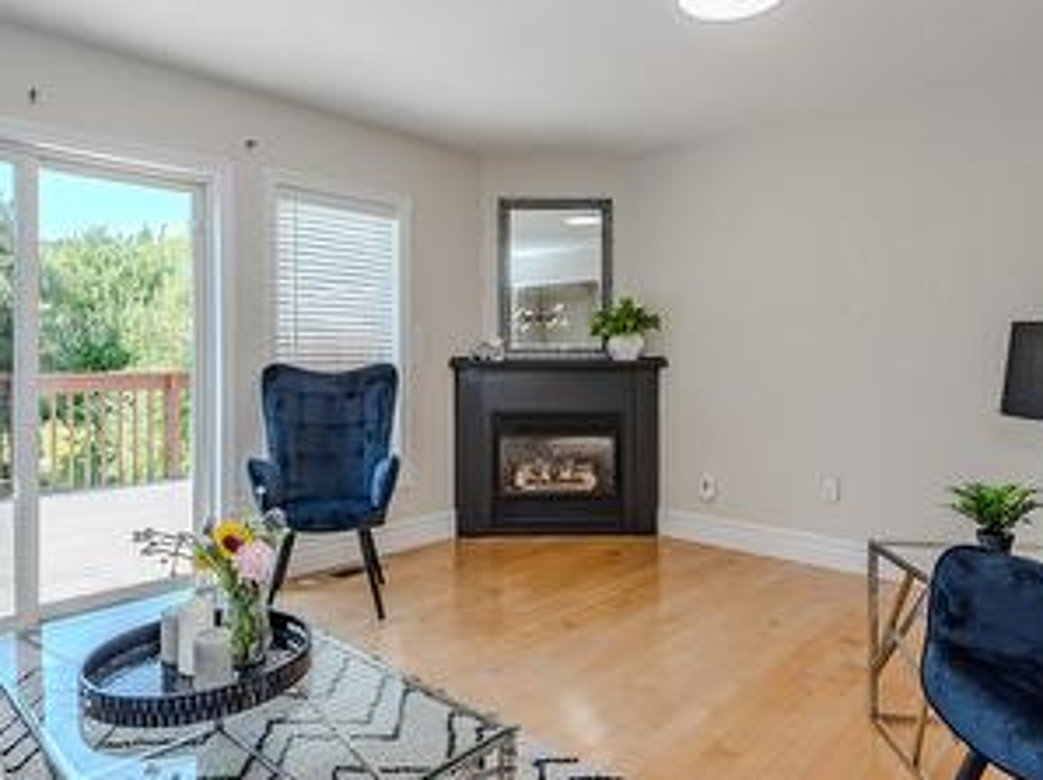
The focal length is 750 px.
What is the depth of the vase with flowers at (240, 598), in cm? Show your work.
Edge pixels: (259, 516), (240, 667)
Physical span: about 31.9 cm
Span in the image = sqrt((259 - 240)^2 + (667 - 516)^2) = 152 px
Depth = focal length * physical span / span in the image = 750 * 31.9 / 152 = 157.4 cm
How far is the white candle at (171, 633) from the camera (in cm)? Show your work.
Edge pixels: (172, 606), (170, 668)
Physical span: about 13.2 cm
Span in the image = sqrt((172 - 170)^2 + (668 - 606)^2) = 62 px
Depth = focal length * physical span / span in the image = 750 * 13.2 / 62 = 159.7 cm
